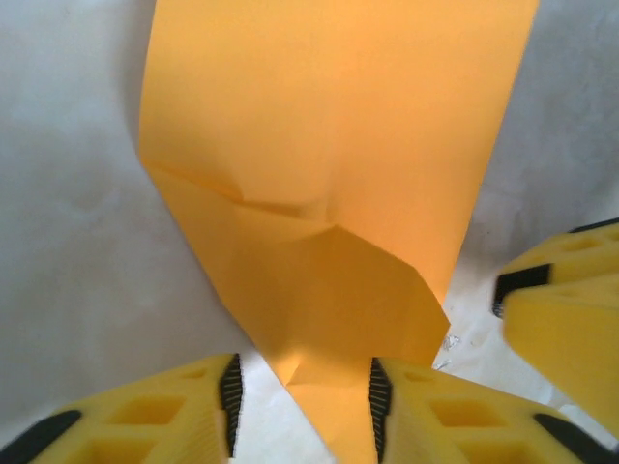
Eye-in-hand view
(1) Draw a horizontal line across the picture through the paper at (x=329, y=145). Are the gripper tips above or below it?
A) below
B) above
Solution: A
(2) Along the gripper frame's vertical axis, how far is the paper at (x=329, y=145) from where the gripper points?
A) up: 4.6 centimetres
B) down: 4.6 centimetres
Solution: A
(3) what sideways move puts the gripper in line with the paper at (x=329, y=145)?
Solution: right: 0.7 centimetres
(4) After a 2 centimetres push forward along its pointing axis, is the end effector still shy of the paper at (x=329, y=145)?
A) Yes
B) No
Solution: A
